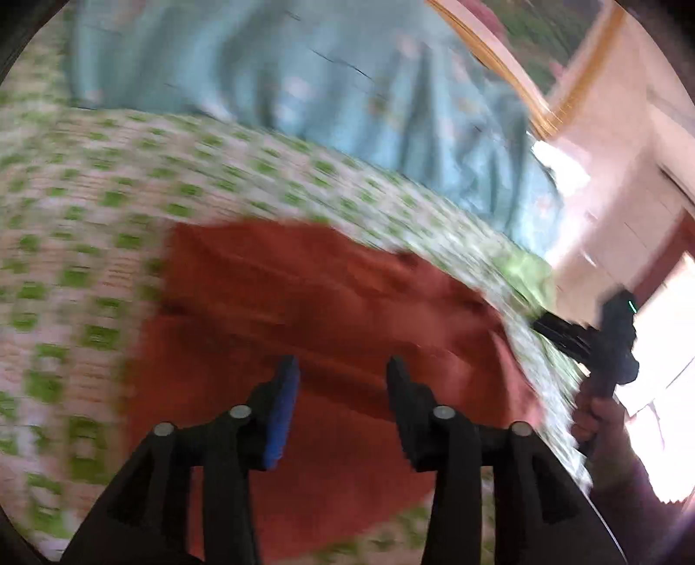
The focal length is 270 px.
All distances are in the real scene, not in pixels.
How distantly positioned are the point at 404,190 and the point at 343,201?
0.143 m

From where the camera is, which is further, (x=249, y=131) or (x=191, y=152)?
(x=249, y=131)

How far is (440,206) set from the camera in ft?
1.687

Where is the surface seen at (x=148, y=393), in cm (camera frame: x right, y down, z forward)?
(-13.5, 7.1, 14.1)

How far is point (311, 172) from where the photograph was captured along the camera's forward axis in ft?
1.224

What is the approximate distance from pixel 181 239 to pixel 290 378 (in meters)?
0.203

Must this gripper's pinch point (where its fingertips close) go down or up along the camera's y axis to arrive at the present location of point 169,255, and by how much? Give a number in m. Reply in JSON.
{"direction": "up", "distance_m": 0.069}

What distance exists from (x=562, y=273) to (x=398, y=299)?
2.088 metres

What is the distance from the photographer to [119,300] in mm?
172

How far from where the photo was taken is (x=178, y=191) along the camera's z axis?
254 mm

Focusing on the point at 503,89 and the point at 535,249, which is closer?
the point at 503,89

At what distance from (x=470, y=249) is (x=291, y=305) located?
0.500 m

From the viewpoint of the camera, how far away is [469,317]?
412 millimetres

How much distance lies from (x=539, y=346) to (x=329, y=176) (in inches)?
24.66

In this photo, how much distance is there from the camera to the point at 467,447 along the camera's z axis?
6.0 centimetres

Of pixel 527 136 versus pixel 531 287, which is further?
pixel 531 287

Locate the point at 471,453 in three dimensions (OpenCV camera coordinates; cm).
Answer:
(3.5, 4.4, 5.7)

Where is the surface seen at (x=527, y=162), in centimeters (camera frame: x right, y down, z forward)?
(49.8, -34.9, 53.5)

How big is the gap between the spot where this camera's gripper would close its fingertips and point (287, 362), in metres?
0.031

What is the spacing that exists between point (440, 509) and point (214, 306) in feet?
0.714

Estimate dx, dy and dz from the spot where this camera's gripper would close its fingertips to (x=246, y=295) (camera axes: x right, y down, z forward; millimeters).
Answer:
(-88, -31, 103)

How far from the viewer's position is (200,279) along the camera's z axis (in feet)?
0.712

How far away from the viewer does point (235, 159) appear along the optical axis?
0.315 m

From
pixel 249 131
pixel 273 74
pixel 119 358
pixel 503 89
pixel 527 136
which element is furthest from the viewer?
pixel 527 136

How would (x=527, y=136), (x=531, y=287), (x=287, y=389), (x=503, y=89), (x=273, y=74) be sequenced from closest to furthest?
(x=287, y=389) → (x=273, y=74) → (x=503, y=89) → (x=527, y=136) → (x=531, y=287)

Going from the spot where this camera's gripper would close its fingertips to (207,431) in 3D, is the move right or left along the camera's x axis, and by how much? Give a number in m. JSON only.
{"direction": "left", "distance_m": 0.044}

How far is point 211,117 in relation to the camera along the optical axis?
1.014ft
